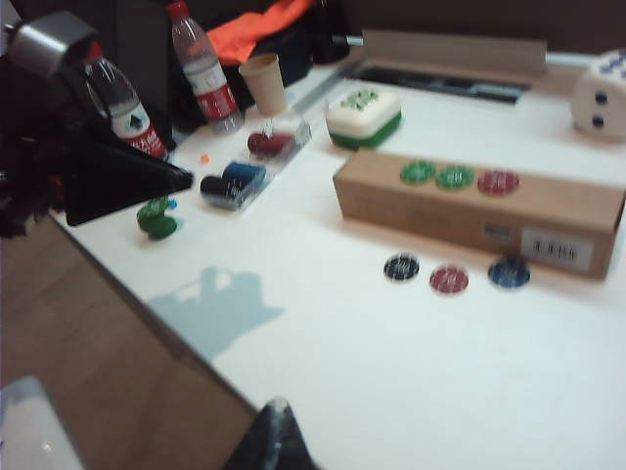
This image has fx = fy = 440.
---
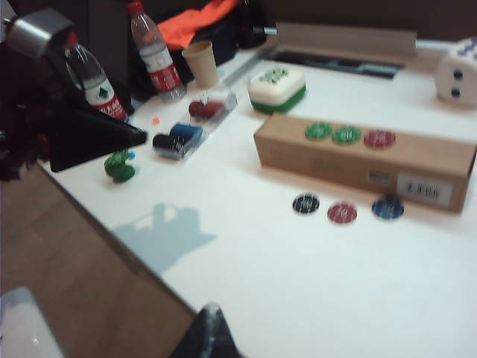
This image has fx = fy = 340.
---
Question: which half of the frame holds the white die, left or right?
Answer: right

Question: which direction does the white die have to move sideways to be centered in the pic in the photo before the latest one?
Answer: left

